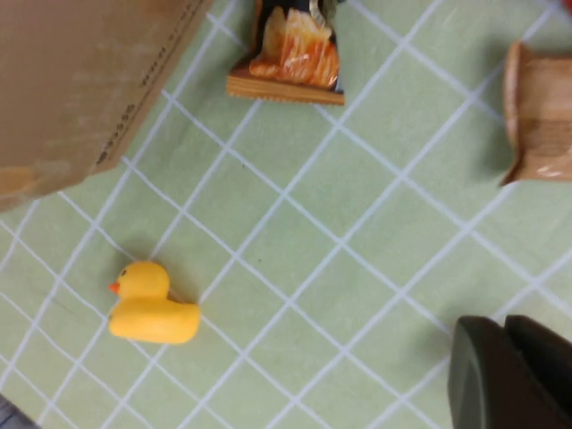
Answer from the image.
| distance between the spot at column 189, row 233 and the yellow duck seen at column 147, row 305 | 5 centimeters. |
| distance between the snack seen at column 290, row 49 and the spot at column 537, row 77 | 10 centimeters. |
| distance between the spot at column 252, row 232 and the spot at column 357, row 88 | 10 centimeters. |
| distance between the spot at column 101, row 301 and the spot at column 306, row 47 | 22 centimeters. |
